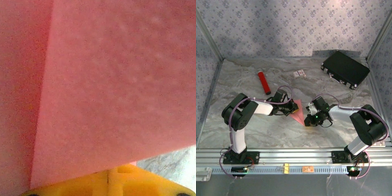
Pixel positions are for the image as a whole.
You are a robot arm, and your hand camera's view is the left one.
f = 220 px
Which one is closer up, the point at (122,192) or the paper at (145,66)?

Going with the paper at (145,66).

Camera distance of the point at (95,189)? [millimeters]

It's 67 mm away.

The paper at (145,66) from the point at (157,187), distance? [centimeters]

Around 4.3 cm, point to point.

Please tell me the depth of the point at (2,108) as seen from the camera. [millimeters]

50 mm, roughly.

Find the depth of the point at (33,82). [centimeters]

The depth is 5.4 cm.

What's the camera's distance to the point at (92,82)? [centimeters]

Approximately 4.5 cm.

